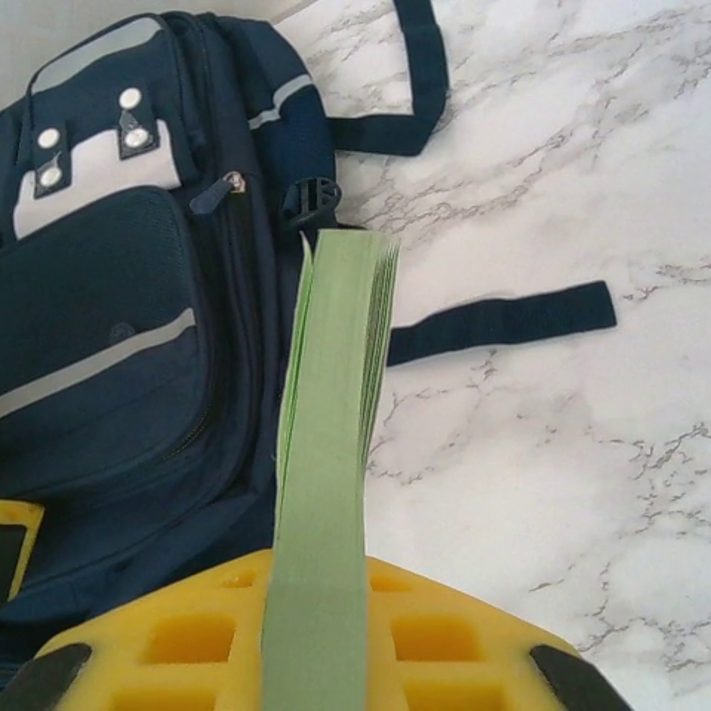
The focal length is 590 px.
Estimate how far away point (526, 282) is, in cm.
29.7
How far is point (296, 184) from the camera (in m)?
0.322
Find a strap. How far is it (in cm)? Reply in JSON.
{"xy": [498, 322], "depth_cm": 29.5}
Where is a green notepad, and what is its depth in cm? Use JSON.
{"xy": [317, 591], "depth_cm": 6.4}
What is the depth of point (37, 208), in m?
0.350
